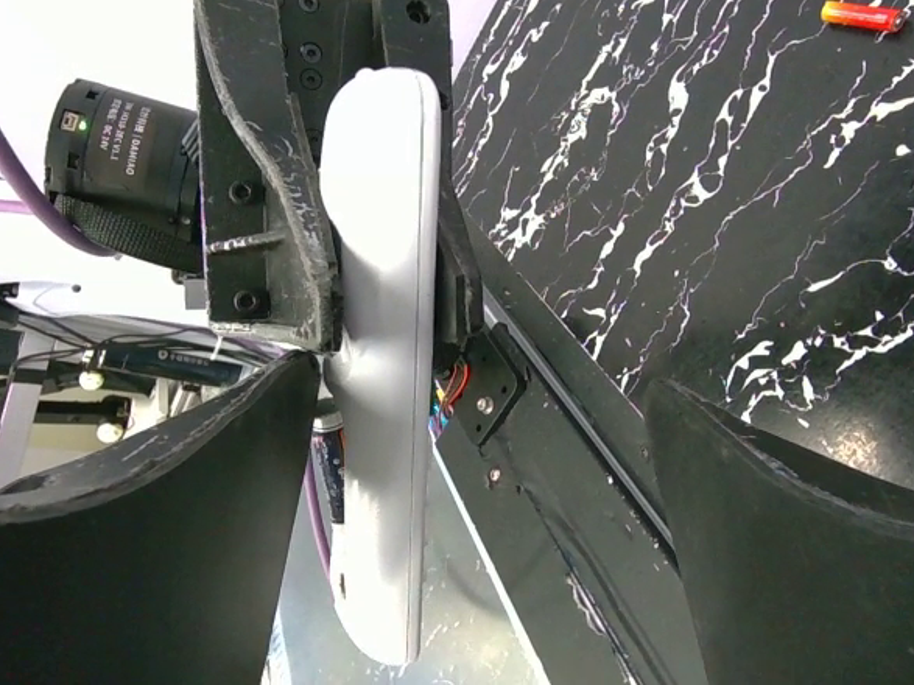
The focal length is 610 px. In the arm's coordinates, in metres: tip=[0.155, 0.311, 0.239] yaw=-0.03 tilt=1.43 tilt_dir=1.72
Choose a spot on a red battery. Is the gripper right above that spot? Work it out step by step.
Red battery: pixel (847, 14)
Spot straight below the gripper: (478, 397)
Error right in the picture ≈ 0.066 m
Error up in the picture ≈ 0.239 m
Picture right, in the arm's axes = (cos(yaw), sin(yaw)) = (cos(-0.03), sin(-0.03)) = (1.000, -0.030)
Picture up, in the arm's axes = (-sin(yaw), cos(yaw)) = (0.030, 1.000)
Move = error right * picture right + error up * picture up = 0.066 * (1.000, -0.030) + 0.239 * (0.030, 1.000) = (0.073, 0.237) m
Goal = tip + move = (0.155, 0.311) + (0.073, 0.237) = (0.228, 0.548) m
Distance to move = sqrt(0.073^2 + 0.237^2) = 0.248 m
Lined up (within 0.02 m)? 0.248 >= 0.02, so no
